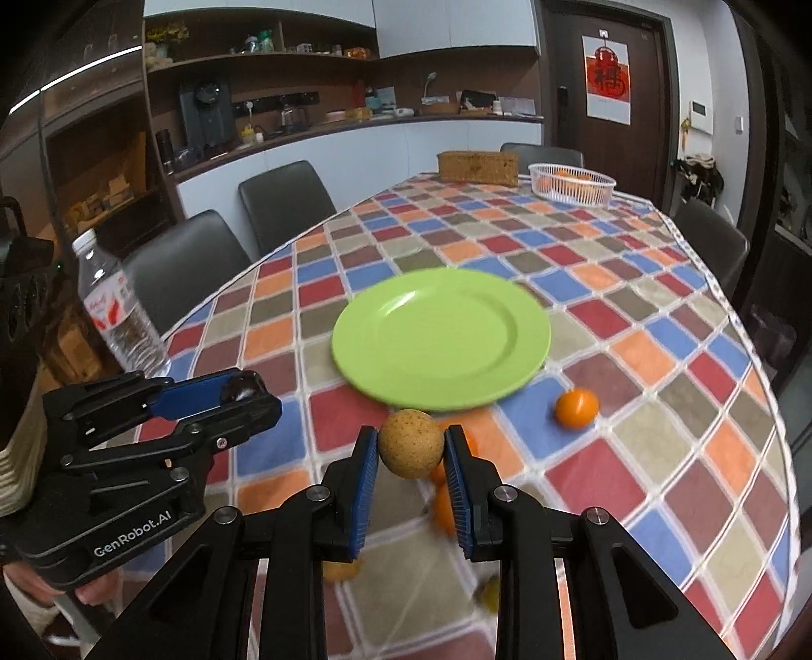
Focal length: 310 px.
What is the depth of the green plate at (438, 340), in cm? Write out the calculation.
Real span ≈ 21.3 cm
Edges: (332, 339), (550, 339)
Apparent span = 550 − 332 = 218 px
Distance from the camera = focal length × real span / apparent span = 310 × 21.3 / 218 = 30.3 cm
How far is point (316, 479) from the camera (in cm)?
21.6
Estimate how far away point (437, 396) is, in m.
0.245
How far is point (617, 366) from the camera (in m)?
0.265
